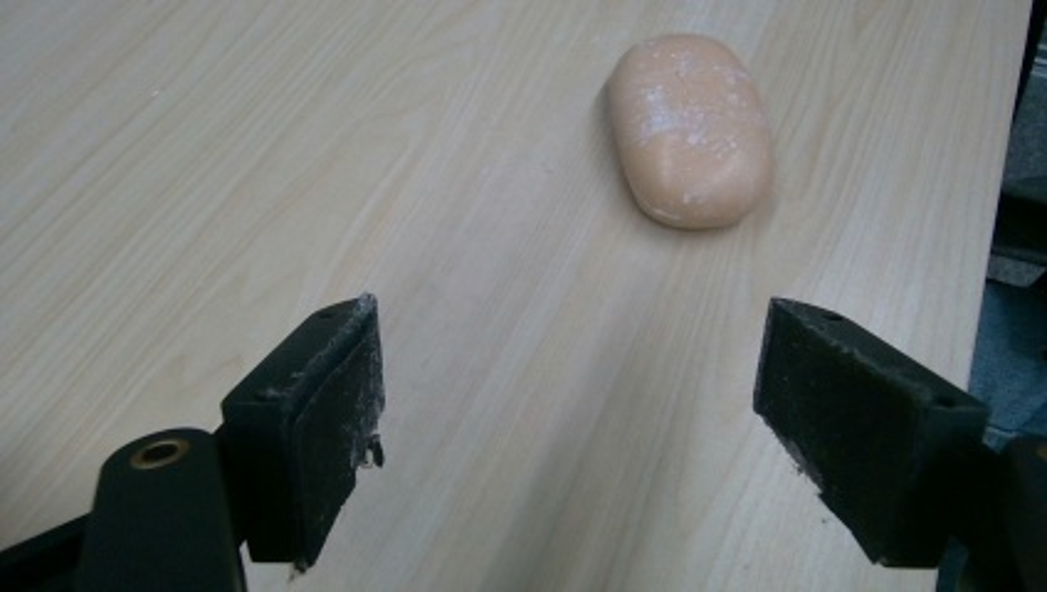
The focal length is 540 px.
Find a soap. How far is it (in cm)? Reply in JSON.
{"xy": [687, 131], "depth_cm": 19.5}
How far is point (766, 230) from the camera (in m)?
0.206
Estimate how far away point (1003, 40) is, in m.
0.236
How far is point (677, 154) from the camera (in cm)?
19.3
